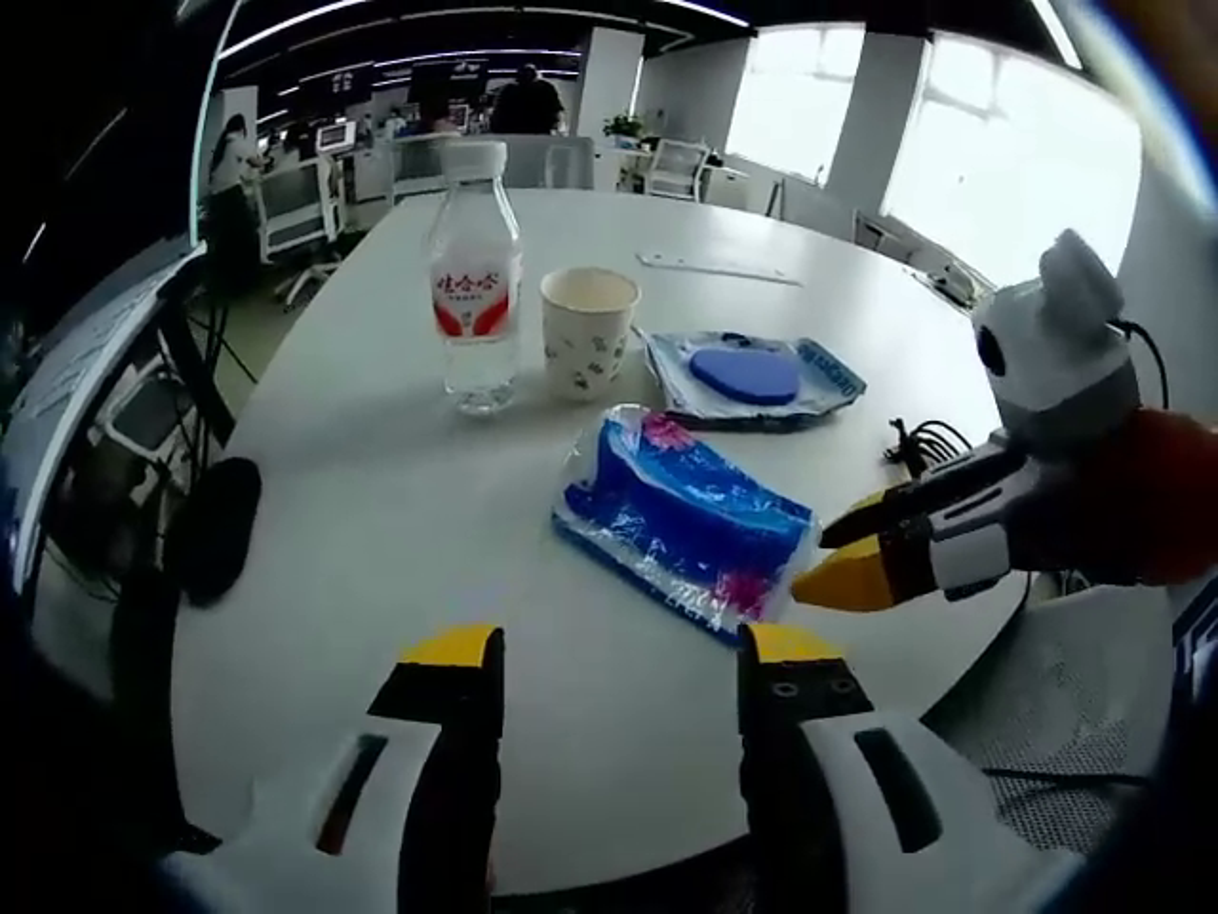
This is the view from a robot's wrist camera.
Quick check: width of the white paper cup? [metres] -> 0.054 metres.
